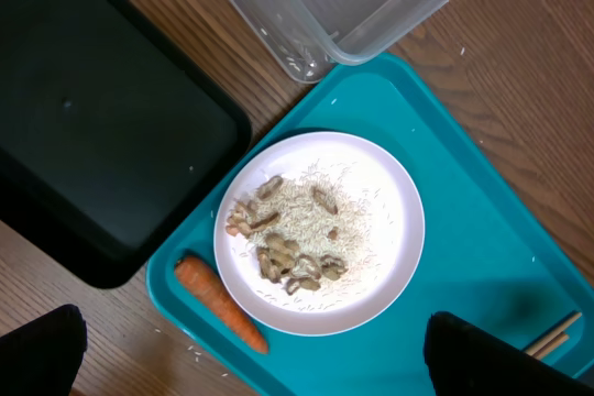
[INFO] fingertip-to-teal tray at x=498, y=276 distance (millimetres): 360
[INFO] gripper advance needed to reach the white bowl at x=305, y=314 (millimetres): 186
[INFO] the white bowl left/right from fingers (millimetres; use signs: + is right): 47
